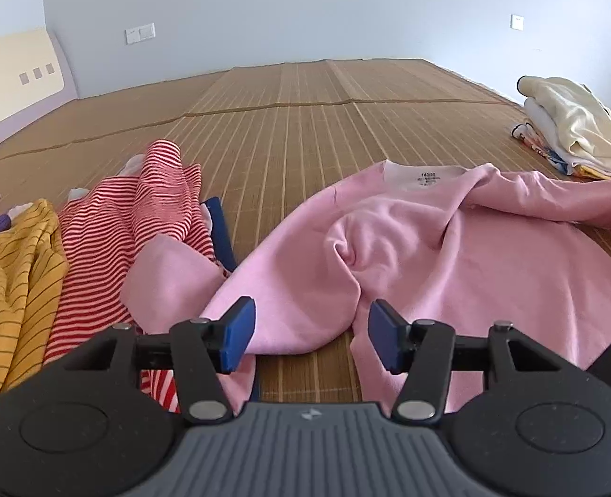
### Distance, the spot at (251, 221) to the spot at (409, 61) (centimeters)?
approx. 151.5 cm

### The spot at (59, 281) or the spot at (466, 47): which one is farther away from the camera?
the spot at (466, 47)

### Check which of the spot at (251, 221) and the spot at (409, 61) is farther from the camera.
the spot at (409, 61)

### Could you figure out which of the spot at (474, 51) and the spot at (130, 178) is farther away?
the spot at (474, 51)

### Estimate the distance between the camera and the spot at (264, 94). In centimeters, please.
approx. 100.4 cm

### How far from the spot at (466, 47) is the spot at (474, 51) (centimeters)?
approx. 5.4 cm

